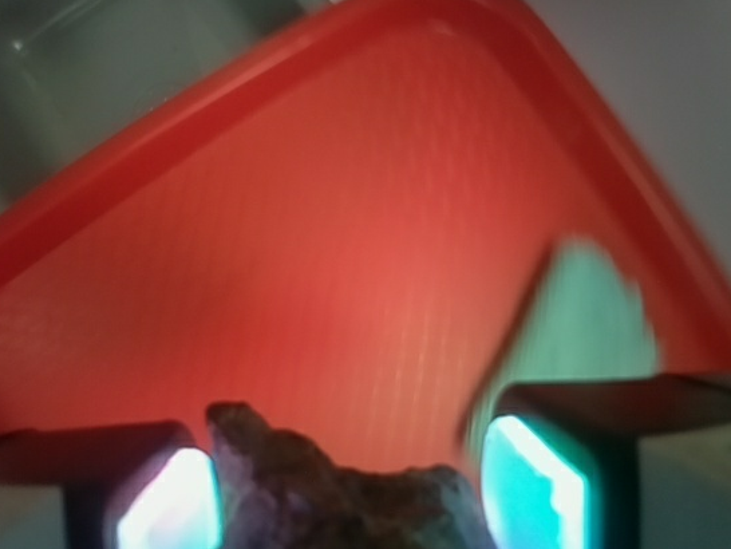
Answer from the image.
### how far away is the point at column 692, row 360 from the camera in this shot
roughly 17.6 centimeters

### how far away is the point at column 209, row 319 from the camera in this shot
roughly 16.3 centimeters

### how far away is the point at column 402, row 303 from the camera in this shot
roughly 17.1 centimeters

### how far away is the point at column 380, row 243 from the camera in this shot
roughly 17.1 centimeters

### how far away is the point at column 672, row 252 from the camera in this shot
roughly 17.2 centimeters

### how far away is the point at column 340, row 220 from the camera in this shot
roughly 17.0 centimeters

